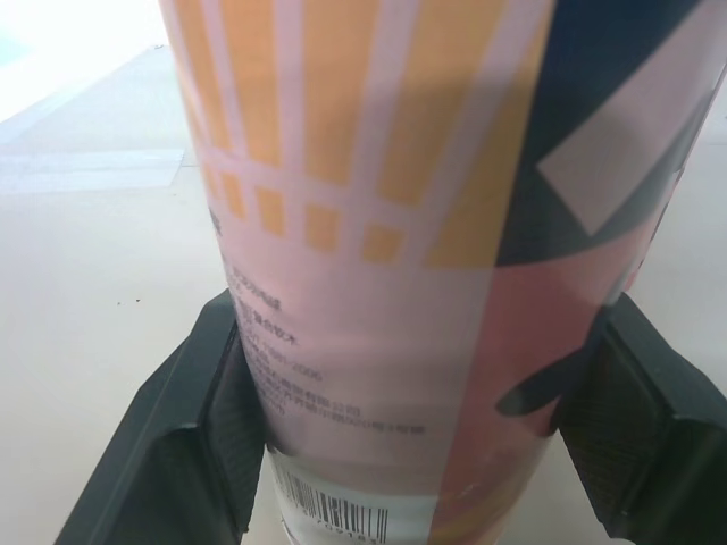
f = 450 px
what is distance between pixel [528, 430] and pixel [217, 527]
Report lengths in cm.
4.6 centimeters
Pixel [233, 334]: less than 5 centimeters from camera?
nope
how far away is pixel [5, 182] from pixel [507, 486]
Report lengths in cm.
30.1 centimeters
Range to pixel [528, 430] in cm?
6.1 centimeters
